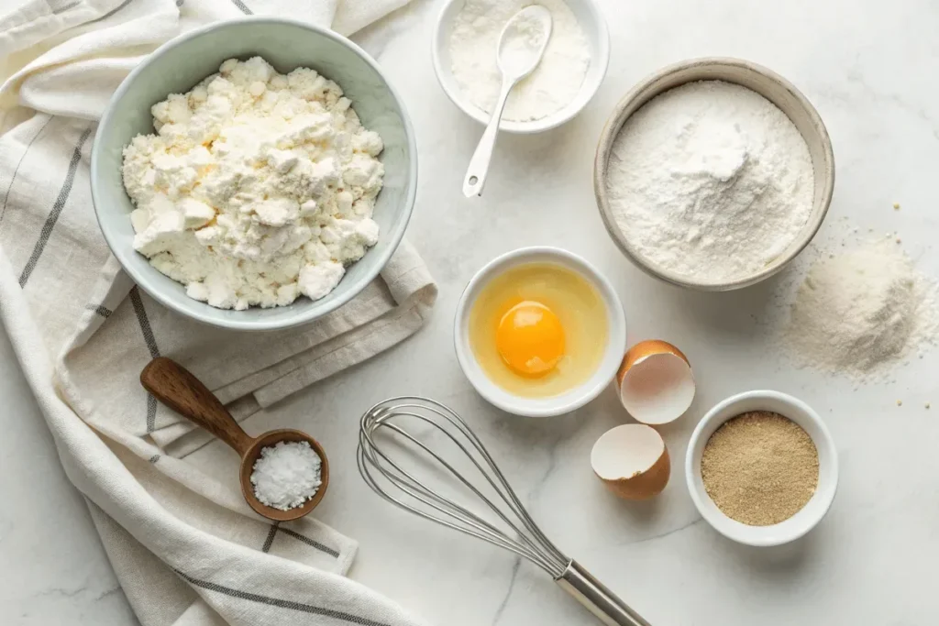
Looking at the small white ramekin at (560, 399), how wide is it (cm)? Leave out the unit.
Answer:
10.3
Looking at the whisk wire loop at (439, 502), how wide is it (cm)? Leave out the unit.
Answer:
5.8
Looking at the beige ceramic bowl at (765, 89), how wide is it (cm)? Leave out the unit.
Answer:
14.0
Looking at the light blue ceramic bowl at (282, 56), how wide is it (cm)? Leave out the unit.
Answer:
18.0
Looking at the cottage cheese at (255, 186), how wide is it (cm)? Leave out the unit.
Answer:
14.4
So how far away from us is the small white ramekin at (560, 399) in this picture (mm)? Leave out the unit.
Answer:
803
